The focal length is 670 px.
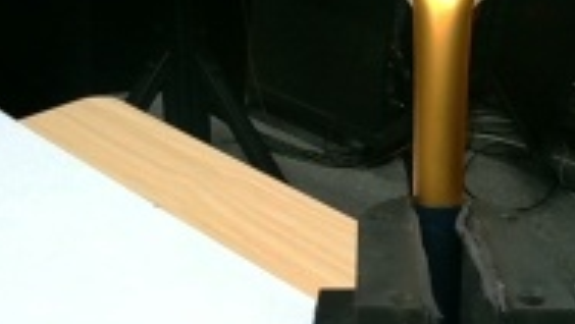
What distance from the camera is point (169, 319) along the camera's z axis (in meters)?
0.368

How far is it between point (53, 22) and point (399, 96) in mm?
782

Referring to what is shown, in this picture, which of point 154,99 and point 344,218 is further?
point 154,99

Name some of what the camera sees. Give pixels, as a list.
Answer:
- brush [438,81]

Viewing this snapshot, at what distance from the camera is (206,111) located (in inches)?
63.95

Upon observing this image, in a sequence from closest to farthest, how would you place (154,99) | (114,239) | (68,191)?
(114,239) < (68,191) < (154,99)

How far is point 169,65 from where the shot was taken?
1564 millimetres

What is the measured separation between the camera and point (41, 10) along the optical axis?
139.4 cm

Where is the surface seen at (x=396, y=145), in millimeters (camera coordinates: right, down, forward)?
(282, -43, 1700)

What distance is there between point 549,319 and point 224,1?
5.279 feet

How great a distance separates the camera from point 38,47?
4.636 feet

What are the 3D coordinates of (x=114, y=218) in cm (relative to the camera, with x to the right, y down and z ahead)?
(-10.9, 3.7, 44.5)

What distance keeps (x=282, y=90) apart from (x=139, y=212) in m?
1.332

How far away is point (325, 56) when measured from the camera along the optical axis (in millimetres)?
1656

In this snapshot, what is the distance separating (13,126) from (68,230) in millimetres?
145

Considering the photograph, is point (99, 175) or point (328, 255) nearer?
point (328, 255)

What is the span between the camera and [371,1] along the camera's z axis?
153.7 cm

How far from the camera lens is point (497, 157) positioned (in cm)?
185.2
